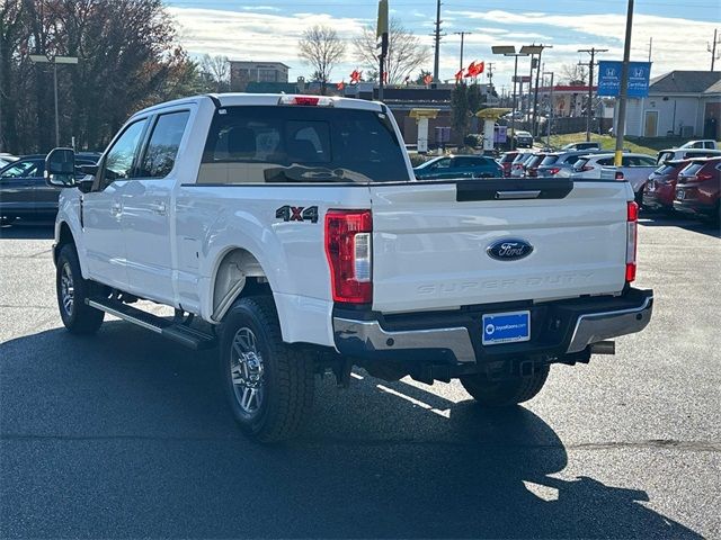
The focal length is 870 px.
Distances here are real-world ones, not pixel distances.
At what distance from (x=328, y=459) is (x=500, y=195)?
192 cm

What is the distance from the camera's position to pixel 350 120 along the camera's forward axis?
7.38 metres

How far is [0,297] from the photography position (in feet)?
35.7

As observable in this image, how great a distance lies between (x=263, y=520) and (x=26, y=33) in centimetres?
4617

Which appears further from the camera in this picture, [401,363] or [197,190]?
[197,190]

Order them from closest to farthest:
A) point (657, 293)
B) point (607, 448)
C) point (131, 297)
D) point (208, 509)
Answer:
point (208, 509) < point (607, 448) < point (131, 297) < point (657, 293)

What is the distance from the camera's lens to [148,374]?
24.2 feet

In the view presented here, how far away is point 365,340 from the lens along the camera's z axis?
182 inches

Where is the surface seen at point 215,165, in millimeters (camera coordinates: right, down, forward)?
(-1114, -802, 6734)

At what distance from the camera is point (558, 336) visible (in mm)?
5203

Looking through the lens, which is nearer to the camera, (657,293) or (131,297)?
(131,297)

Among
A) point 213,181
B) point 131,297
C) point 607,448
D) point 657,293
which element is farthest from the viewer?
point 657,293

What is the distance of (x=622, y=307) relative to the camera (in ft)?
17.8

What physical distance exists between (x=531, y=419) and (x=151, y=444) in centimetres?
265

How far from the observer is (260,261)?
5.30 metres

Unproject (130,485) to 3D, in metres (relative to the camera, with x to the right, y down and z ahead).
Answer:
(-1.29, 1.21, 4.89)

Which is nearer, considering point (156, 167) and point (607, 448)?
point (607, 448)

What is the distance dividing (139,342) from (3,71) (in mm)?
41647

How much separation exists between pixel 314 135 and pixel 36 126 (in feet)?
146

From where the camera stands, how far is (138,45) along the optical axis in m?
47.8

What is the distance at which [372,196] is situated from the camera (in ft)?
15.2

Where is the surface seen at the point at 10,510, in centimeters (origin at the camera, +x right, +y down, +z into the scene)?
(-183, 126, 457)

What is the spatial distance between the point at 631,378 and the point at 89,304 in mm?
4976
